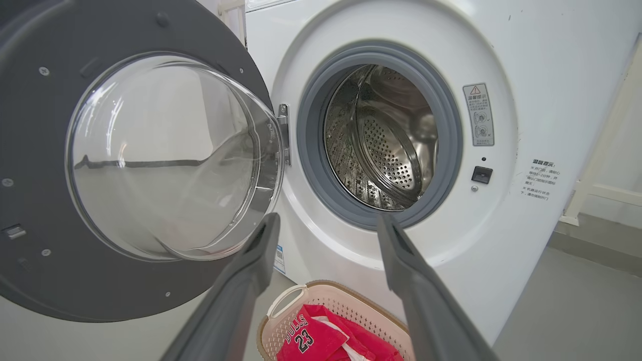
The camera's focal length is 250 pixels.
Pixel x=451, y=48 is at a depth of 32.5 centimeters.
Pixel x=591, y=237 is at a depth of 91.5 centimeters.
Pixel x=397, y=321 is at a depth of 52.1 centimeters.
